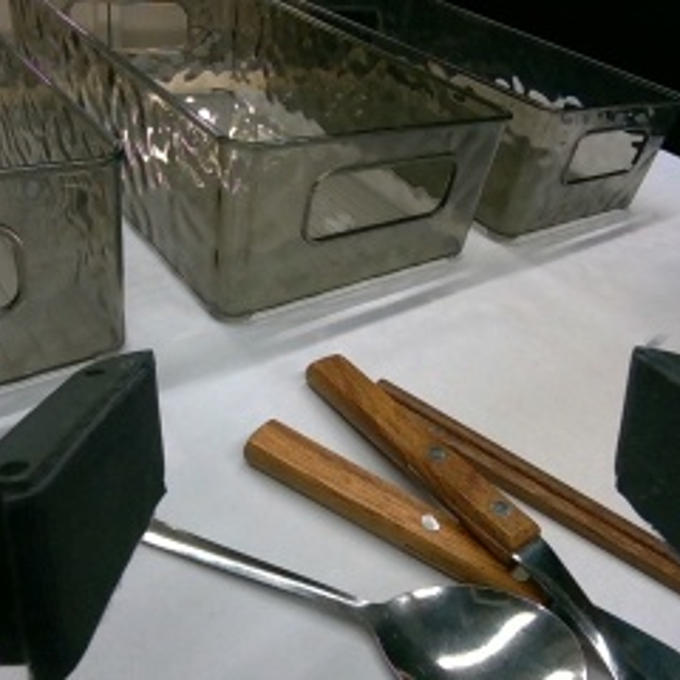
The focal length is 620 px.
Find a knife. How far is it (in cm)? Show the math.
Position in the image: (502, 528)
Opposite edges: (467, 529), (503, 493)
Apparent size = sqrt((503 - 467)^2 + (529 - 493)^2) = 51 px
True size ≈ 1.5 cm
Distance = focal length * true size / apparent size = 620 * 1.5 / 51 = 18.2 cm
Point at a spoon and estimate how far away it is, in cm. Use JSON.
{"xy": [454, 630], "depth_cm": 15.6}
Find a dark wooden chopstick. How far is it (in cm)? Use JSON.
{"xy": [582, 517], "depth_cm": 19.7}
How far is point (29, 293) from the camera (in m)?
0.19
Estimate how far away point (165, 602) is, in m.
0.16
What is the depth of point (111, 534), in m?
0.08
